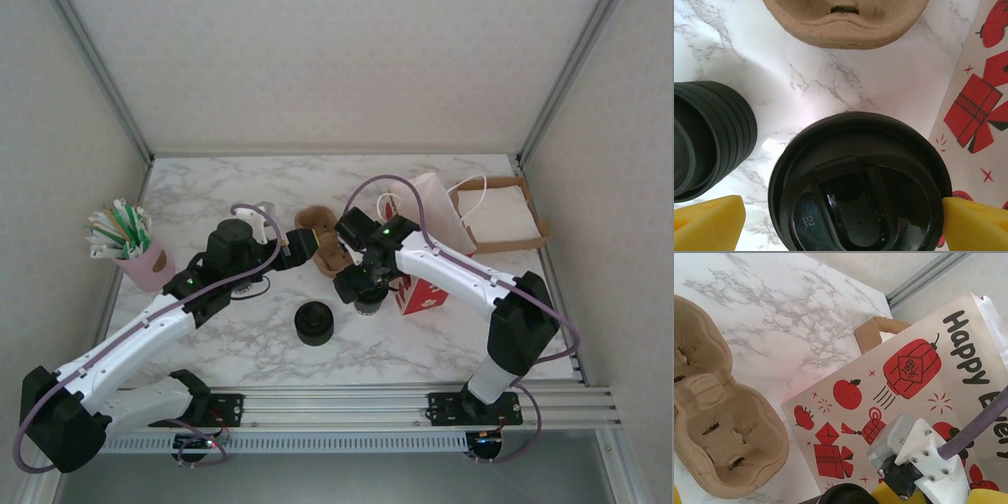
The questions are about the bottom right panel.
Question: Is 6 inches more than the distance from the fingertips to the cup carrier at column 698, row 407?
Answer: No.

